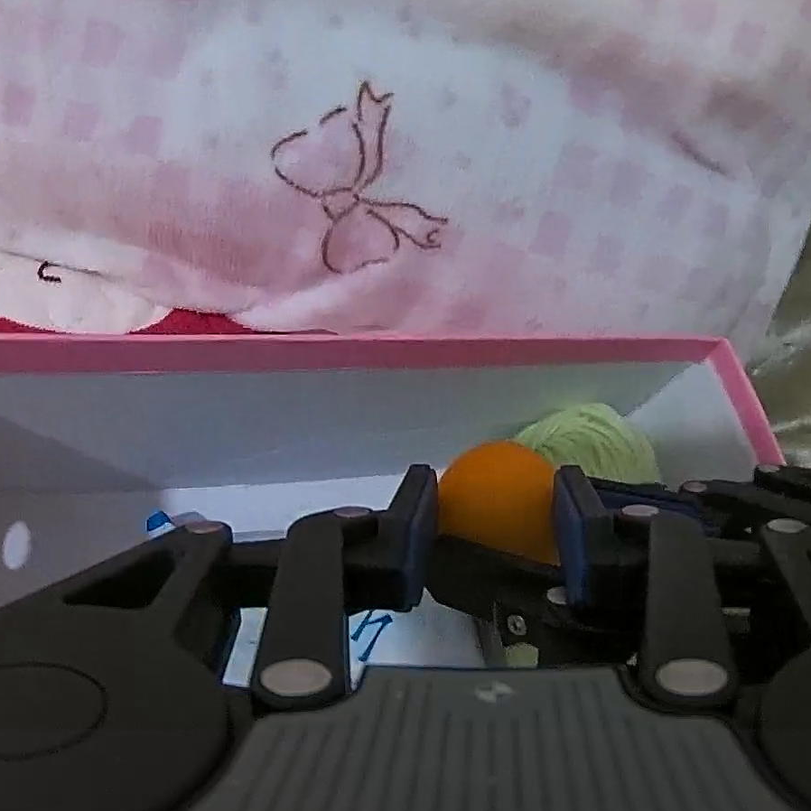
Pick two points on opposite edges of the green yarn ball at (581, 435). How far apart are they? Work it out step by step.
Physical span ~ 4.7 cm
Endpoints: (536, 422), (655, 457)
Span in the image = sqrt((655 - 536)**2 + (457 - 422)**2) = 124 px
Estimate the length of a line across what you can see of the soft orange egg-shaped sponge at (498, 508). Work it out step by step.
Physical span ~ 2.6 cm
Endpoints: (498, 441), (498, 550)
Span in the image = 550 - 441 = 109 px
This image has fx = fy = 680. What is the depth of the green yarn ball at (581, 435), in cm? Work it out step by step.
Distance = focal length * physical span / span in the image = 680 * 4.7 / 124 = 25.8 cm
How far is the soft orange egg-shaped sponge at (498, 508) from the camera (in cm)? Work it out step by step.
Distance = focal length * physical span / span in the image = 680 * 2.6 / 109 = 16.2 cm
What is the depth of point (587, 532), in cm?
11.0
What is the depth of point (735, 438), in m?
0.243
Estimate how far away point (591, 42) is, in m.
0.237
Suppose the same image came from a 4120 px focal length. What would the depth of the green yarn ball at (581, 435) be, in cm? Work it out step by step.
Distance = focal length * physical span / span in the image = 4120 * 4.7 / 124 = 156.2 cm
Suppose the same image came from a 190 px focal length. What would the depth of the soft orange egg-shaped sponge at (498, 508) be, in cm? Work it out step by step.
Distance = focal length * physical span / span in the image = 190 * 2.6 / 109 = 4.5 cm
